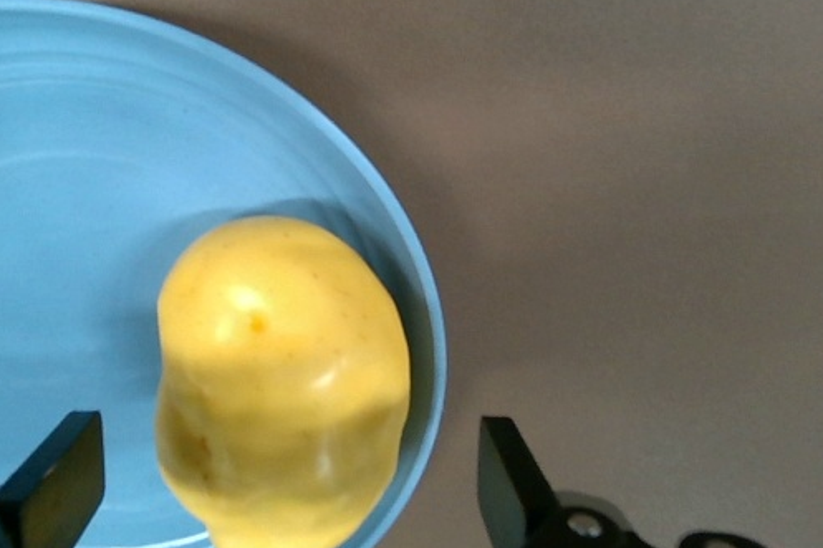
the round blue plate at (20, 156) up/down offset (gripper frame)	up 69 mm
the small lumpy yellow potato height off gripper centerline, wrist view	up 28 mm
gripper advance to level with the round blue plate	12 mm
the round blue plate horizontal side vs hand	left
